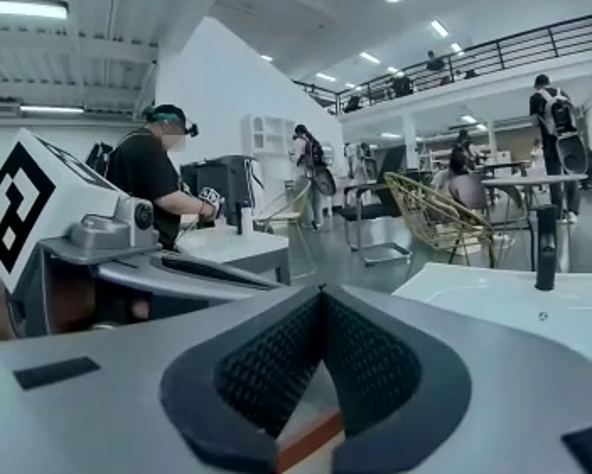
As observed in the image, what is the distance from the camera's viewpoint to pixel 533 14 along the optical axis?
7.872 feet

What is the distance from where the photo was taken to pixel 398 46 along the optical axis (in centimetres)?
470.8

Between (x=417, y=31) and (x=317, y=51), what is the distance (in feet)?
8.771

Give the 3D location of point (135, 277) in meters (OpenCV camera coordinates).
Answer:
(-0.086, 0.026, 0.132)

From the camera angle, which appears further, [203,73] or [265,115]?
[265,115]

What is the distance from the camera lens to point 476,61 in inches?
147.10

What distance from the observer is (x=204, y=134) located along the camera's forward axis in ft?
10.209

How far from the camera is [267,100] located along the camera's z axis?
3.858 metres

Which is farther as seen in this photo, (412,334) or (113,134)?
(113,134)

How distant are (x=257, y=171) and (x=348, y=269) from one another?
1.518 meters

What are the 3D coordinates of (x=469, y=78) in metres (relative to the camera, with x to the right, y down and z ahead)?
(3.738, -3.177, 3.917)

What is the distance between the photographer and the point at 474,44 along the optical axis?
362.3 cm

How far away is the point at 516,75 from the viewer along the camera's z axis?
10.590ft

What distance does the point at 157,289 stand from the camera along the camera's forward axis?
5.15 inches

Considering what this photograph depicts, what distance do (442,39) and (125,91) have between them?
22.199 feet

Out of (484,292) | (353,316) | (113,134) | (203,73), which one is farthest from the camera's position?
(113,134)

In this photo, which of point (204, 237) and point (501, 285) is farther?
point (204, 237)

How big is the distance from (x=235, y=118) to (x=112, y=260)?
3842 millimetres

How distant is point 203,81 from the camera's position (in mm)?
2932

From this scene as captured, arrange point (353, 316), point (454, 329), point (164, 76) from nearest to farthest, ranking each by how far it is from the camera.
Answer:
point (454, 329), point (353, 316), point (164, 76)

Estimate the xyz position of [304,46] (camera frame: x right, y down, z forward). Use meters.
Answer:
(0.126, -4.891, 5.349)

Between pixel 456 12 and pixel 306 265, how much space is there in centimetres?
613.7

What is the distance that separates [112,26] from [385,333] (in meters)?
3.447
